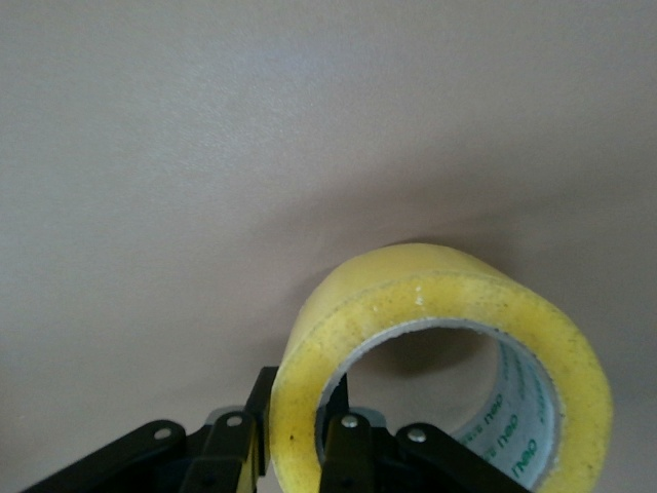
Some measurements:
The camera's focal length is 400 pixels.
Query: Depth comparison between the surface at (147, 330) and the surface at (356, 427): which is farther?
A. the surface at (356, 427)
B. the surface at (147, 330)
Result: B
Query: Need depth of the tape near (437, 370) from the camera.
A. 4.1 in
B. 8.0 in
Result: B
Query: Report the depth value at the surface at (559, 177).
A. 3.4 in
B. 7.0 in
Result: B
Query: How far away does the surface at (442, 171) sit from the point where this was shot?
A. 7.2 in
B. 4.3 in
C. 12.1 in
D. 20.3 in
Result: A
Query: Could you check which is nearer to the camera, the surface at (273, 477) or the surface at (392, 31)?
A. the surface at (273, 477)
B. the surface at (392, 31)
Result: B
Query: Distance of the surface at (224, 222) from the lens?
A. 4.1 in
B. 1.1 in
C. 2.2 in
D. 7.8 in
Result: D
